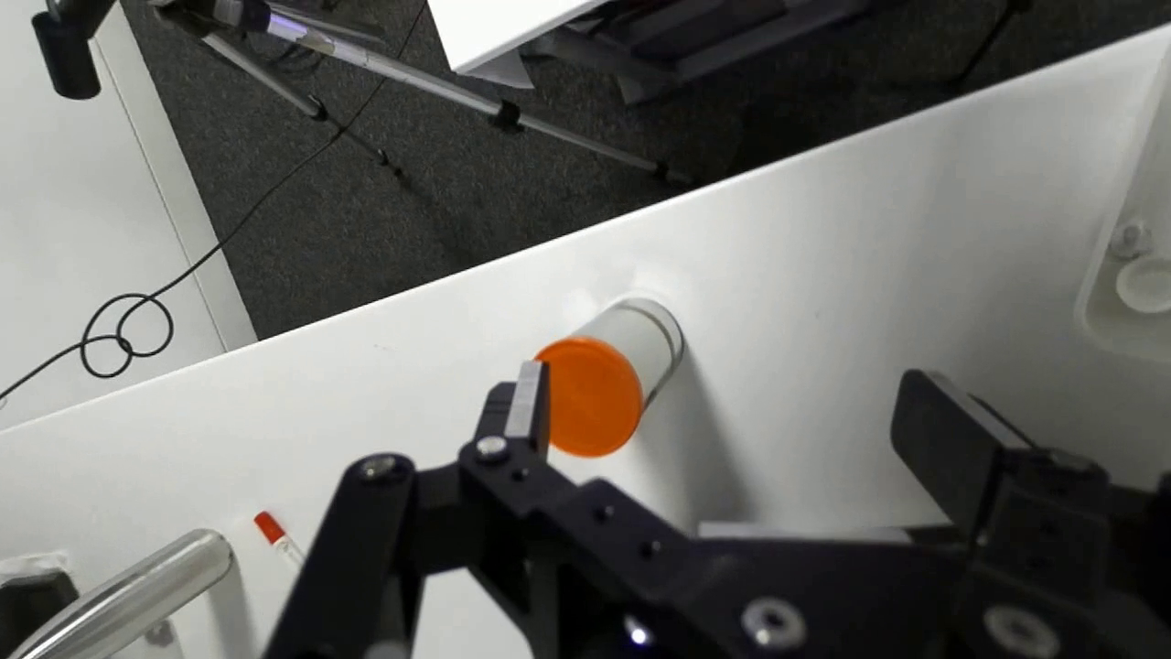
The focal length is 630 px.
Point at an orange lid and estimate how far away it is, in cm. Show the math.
Pixel: (596, 390)
Endpoints: (582, 336), (603, 455)
Span in the image = √((603 - 582)² + (455 - 336)²) = 121 px
Real span ≈ 7.5 cm
Depth = focal length × real span / span in the image = 630 × 7.5 / 121 = 39.0 cm
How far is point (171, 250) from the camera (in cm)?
178.8
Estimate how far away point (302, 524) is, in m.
0.705
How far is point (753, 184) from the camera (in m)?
0.443
